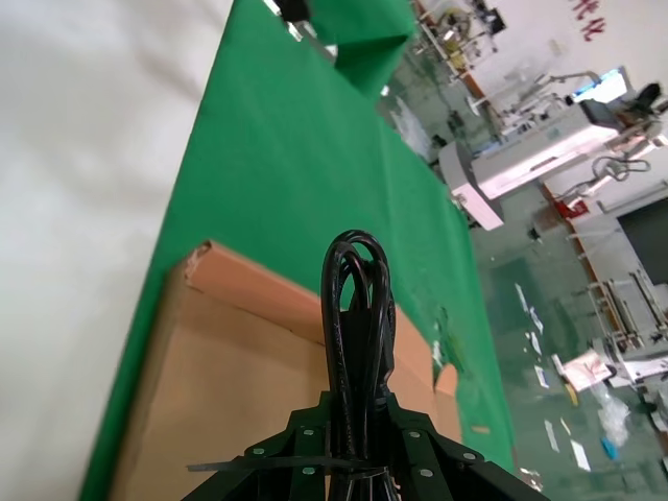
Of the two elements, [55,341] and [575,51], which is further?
[575,51]

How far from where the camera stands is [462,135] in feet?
14.31

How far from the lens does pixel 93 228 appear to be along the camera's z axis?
10.08 inches

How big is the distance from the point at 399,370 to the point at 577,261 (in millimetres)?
6600

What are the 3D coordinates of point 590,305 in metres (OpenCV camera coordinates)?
(3.392, 0.694, 5.414)

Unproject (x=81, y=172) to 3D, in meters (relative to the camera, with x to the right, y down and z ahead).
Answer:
(-0.166, -0.053, 0.265)

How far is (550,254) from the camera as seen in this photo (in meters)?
5.01

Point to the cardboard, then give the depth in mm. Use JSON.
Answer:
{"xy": [230, 386], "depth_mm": 286}

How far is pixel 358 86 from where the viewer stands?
135.2 cm

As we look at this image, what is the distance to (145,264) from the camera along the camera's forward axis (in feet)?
0.90

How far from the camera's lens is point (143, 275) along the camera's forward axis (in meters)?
0.27

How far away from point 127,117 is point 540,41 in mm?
5580

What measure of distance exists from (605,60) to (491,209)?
3370mm

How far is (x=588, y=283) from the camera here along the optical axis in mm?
5815

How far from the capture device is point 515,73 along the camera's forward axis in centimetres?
493.0

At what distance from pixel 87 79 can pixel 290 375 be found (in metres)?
0.27

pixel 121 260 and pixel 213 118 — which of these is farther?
pixel 213 118
